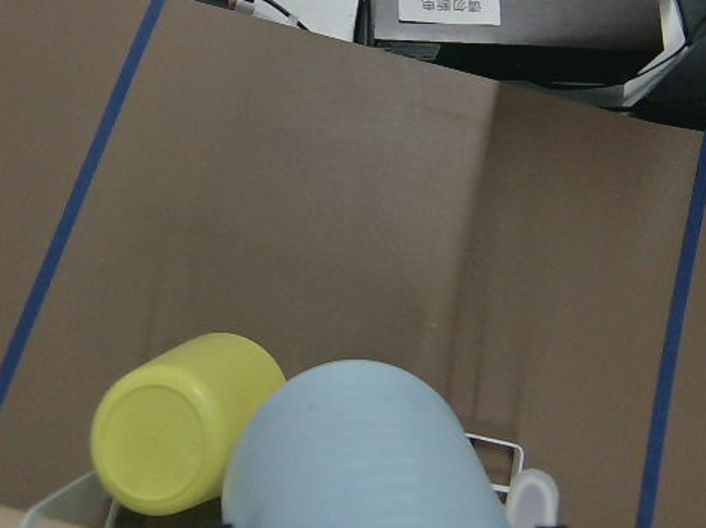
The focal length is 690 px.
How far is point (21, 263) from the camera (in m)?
0.44
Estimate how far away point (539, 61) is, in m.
0.55
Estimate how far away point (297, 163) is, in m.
0.47
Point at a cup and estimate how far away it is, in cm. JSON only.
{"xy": [167, 427], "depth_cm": 27.2}
